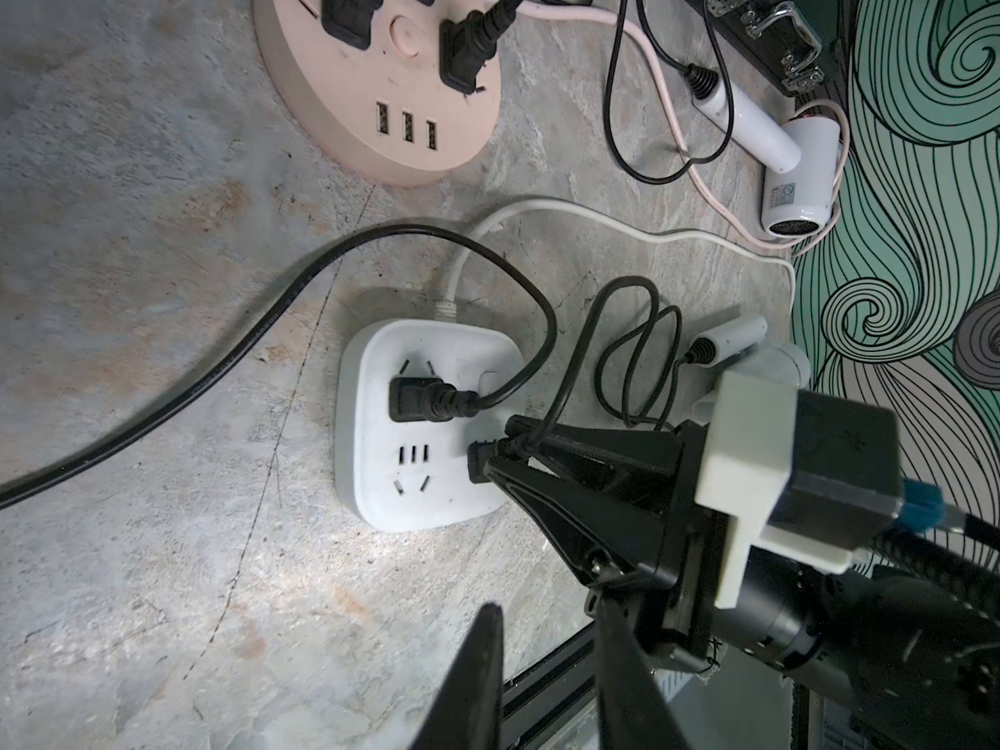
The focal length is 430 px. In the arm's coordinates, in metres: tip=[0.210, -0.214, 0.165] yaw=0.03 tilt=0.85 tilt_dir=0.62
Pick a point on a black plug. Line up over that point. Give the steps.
Black plug: pixel (469, 38)
Spot straight below the gripper: (339, 485)
Offset right in the image ≈ 0.047 m
Offset up in the image ≈ 0.189 m
Image right, in the arm's axes = (cos(yaw), sin(yaw)) = (cos(0.03), sin(0.03)) = (1.000, 0.030)
Image up, in the arm's axes = (-sin(yaw), cos(yaw)) = (-0.030, 1.000)
Move = offset right × image right + offset up × image up = 0.047 × (1.000, 0.030) + 0.189 × (-0.030, 1.000) = (0.041, 0.190) m
Target = tip + move = (0.210, -0.214) + (0.041, 0.190) = (0.251, -0.024) m
Length of the move = √(0.041² + 0.190²) = 0.194 m
Lined up before the move (within 0.02 m)? 0.194 ≥ 0.02, so no
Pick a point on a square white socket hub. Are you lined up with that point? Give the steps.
Square white socket hub: pixel (400, 463)
Spot straight below the gripper: (339, 485)
Offset right in the image ≈ 0.024 m
Offset up in the image ≈ 0.007 m
Image right, in the arm's axes = (cos(yaw), sin(yaw)) = (cos(0.03), sin(0.03)) = (1.000, 0.030)
Image up, in the arm's axes = (-sin(yaw), cos(yaw)) = (-0.030, 1.000)
Move = offset right × image right + offset up × image up = 0.024 × (1.000, 0.030) + 0.007 × (-0.030, 1.000) = (0.024, 0.008) m
Target = tip + move = (0.210, -0.214) + (0.024, 0.008) = (0.234, -0.206) m
Length of the move = √(0.024² + 0.008²) = 0.025 m
Lined up (within 0.02 m)? 0.025 ≥ 0.02, so no
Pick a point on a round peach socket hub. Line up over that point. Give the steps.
Round peach socket hub: pixel (371, 102)
Spot straight below the gripper: (339, 485)
Offset right in the image ≈ 0.013 m
Offset up in the image ≈ 0.160 m
Image right, in the arm's axes = (cos(yaw), sin(yaw)) = (cos(0.03), sin(0.03)) = (1.000, 0.030)
Image up, in the arm's axes = (-sin(yaw), cos(yaw)) = (-0.030, 1.000)
Move = offset right × image right + offset up × image up = 0.013 × (1.000, 0.030) + 0.160 × (-0.030, 1.000) = (0.008, 0.160) m
Target = tip + move = (0.210, -0.214) + (0.008, 0.160) = (0.218, -0.054) m
Length of the move = √(0.008² + 0.160²) = 0.160 m
Lined up before the move (within 0.02 m)? 0.160 ≥ 0.02, so no
